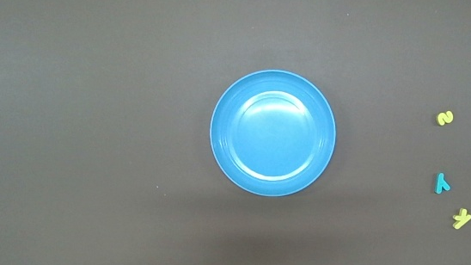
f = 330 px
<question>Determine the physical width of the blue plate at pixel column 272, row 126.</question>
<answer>19.7 cm wide.</answer>
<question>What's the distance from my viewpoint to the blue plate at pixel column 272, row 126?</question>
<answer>The camera is 53.8 cm from the blue plate at pixel column 272, row 126.</answer>
